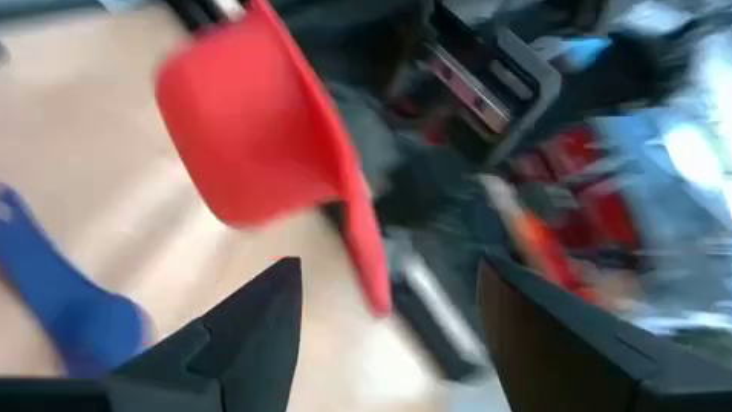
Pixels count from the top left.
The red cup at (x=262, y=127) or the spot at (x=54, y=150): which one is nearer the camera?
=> The red cup at (x=262, y=127)
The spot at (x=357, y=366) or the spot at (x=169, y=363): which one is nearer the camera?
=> The spot at (x=169, y=363)
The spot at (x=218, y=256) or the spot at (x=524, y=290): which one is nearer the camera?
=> The spot at (x=524, y=290)
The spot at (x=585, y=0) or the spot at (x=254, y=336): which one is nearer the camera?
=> The spot at (x=254, y=336)
